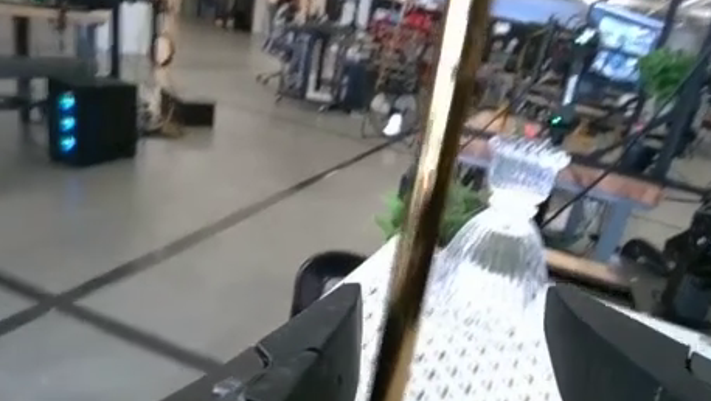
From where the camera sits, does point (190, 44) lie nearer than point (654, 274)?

No

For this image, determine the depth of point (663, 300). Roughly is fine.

62 centimetres

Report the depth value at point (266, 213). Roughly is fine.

275 centimetres

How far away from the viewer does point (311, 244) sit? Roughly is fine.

248 centimetres

